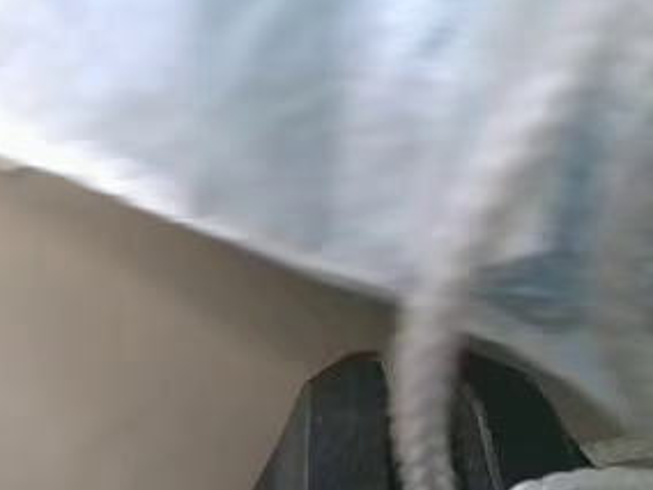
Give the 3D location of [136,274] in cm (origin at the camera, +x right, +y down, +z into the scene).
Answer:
(-2.4, 0.4, 11.7)

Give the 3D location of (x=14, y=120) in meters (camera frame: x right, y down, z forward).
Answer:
(-0.043, -0.017, 0.128)

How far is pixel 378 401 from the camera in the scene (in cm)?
7.1

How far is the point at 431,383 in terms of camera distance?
0.240 feet

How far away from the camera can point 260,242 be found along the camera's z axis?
0.11 metres

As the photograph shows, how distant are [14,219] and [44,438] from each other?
0.04 m

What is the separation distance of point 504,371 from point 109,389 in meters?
0.05

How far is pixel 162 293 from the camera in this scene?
0.12 metres

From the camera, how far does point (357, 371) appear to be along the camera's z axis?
2.89 inches

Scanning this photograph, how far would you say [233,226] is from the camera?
0.11 m

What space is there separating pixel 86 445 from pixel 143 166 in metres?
0.04

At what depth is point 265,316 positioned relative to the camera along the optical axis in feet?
0.36

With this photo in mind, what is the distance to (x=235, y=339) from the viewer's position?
0.11 meters

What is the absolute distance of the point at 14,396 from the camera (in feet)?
0.36

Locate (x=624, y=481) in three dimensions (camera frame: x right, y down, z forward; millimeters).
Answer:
(23, 18, 67)
